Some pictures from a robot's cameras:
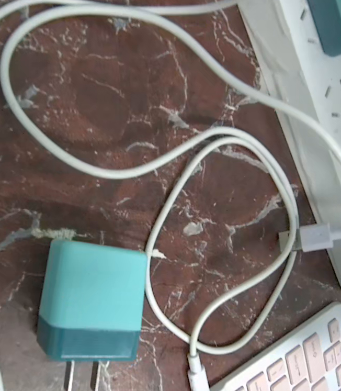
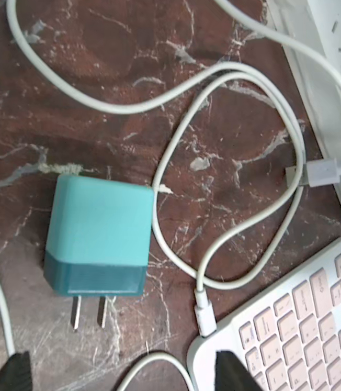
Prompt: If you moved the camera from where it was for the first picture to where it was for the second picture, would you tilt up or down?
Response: down

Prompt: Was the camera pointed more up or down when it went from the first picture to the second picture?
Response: down

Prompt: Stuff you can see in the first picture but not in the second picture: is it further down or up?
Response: up

